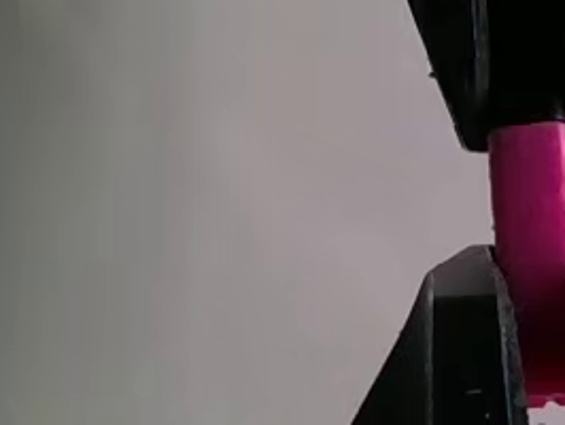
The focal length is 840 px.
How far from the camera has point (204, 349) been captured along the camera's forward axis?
17.2 centimetres

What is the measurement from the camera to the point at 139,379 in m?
0.169

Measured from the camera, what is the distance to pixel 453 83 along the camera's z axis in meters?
0.089

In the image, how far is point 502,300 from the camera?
0.260ft

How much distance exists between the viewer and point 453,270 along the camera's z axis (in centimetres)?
8.8

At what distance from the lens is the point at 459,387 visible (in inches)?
2.63

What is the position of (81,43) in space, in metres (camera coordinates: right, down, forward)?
(-0.043, -0.037, 0.191)

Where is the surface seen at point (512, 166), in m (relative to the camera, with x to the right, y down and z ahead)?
(0.026, -0.005, 0.092)

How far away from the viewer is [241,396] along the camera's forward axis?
0.555 feet

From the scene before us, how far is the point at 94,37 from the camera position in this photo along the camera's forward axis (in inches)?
7.56

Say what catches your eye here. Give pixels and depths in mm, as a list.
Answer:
- cap (536, 230): 91 mm
